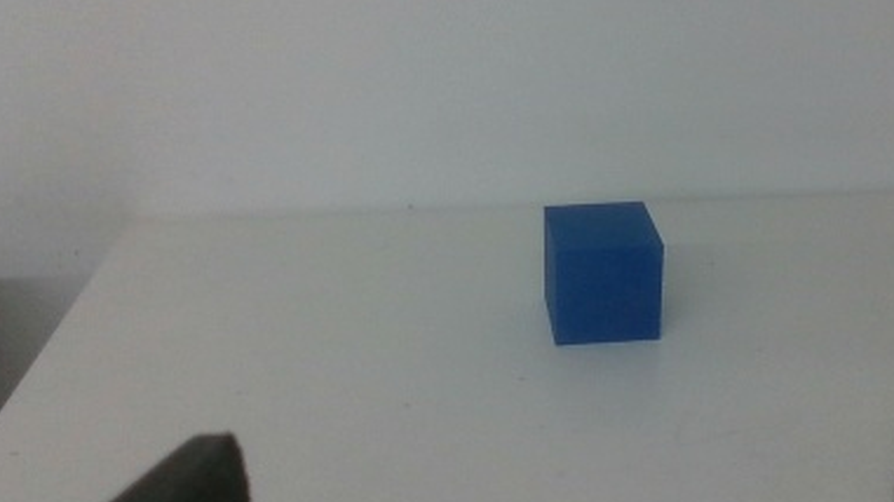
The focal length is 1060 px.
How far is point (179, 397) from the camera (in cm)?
47.7
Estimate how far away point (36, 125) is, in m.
0.63
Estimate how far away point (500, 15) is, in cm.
61.2
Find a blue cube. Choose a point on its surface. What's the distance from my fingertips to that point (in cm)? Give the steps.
Where the fingertips would meet: pixel (594, 488), depth ≈ 11.9 cm
Blue cube: pixel (604, 247), depth ≈ 48.2 cm
Ahead = object depth - fingertip depth = 48.2 - 11.9 = 36.3 cm
Right of the fingertips ≈ 1.6 cm
Down from the fingertips ≈ -2.2 cm
Total distance = √(ahead² + right² + down²) = √(36.3² + 1.6² + (-2.2)²) = 36.4 cm
